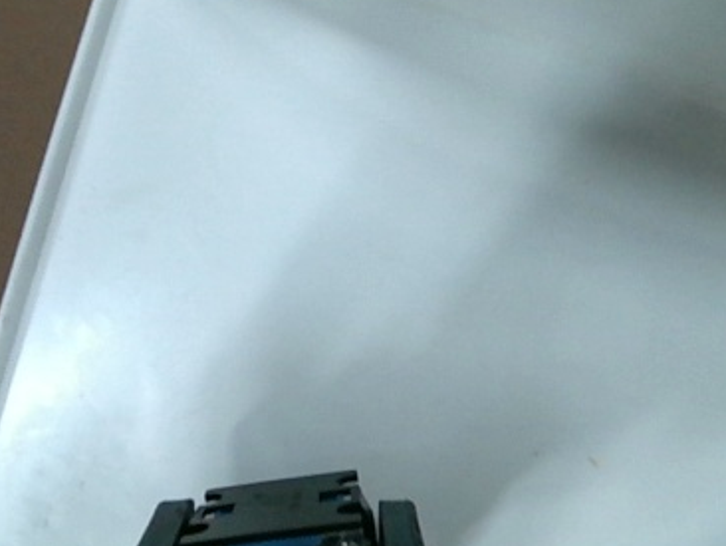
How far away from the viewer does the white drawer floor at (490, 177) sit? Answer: 0.203 meters
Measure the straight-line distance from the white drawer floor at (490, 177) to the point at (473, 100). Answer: 0.021 meters
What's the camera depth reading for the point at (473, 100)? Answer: 0.202 meters
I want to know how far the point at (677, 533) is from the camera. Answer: 0.209 meters
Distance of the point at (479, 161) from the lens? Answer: 0.203 meters
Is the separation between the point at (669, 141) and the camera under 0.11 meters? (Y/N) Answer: N
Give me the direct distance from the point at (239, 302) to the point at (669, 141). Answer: 0.121 meters
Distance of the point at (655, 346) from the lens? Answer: 0.205 meters
